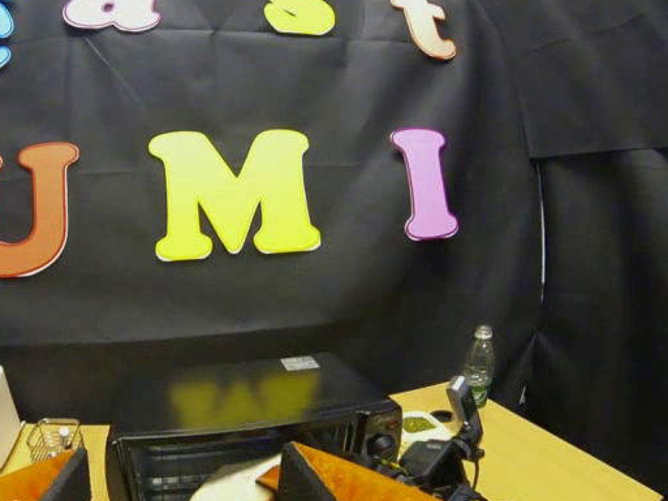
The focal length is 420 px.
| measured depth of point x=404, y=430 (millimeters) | 656 |
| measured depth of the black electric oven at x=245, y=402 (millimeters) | 432 |
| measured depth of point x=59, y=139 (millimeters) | 647 |
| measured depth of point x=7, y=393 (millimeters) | 490 |
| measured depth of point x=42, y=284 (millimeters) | 609 |
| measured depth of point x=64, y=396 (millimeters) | 609 |
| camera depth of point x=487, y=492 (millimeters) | 472 |
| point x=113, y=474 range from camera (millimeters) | 316 |
